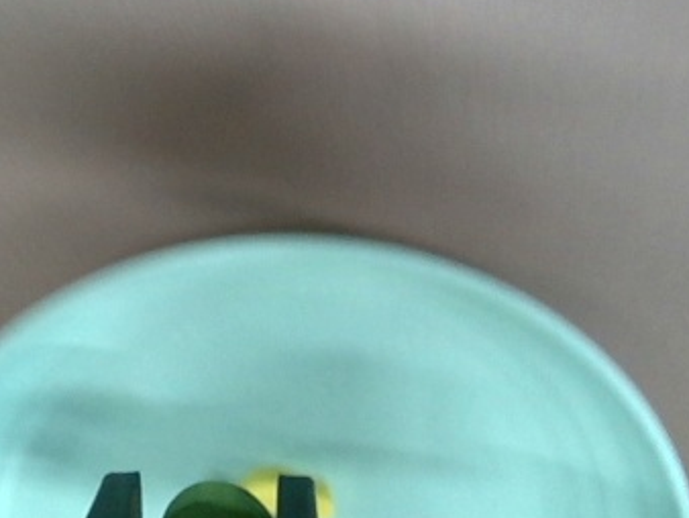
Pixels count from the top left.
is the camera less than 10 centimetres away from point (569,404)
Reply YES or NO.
NO
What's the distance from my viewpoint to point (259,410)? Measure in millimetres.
The estimated depth of point (259,410) from the camera is 201 millimetres.
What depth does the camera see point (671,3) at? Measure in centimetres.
Relative to the camera, point (671,3) sits at a depth of 18.1 centimetres.
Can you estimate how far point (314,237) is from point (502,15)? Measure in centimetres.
Point (502,15) and point (314,237) sit about 6.6 centimetres from each other.
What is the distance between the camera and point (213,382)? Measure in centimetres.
From the viewpoint of this photo, point (213,382) is 19.7 centimetres away.
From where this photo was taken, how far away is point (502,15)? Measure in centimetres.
Along the camera's viewing axis, point (502,15) is 17.9 centimetres out.
